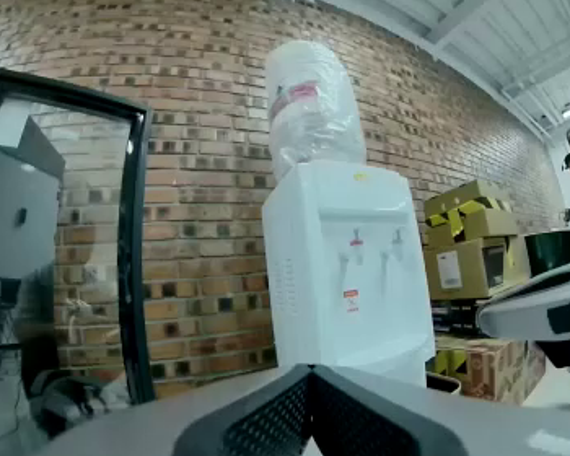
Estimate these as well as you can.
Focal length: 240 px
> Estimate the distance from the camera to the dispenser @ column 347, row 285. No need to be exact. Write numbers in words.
Forty-six centimetres.
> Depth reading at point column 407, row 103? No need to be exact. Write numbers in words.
One hundred thirty-six centimetres.
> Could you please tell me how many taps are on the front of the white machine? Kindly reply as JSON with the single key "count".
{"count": 2}
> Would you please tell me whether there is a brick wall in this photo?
Yes, there is a brick wall in the photo.
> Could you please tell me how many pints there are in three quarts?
There are six pints in three quarts.
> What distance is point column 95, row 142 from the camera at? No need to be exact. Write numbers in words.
Forty-four centimetres.
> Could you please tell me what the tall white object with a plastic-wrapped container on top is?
It is a water dispenser.
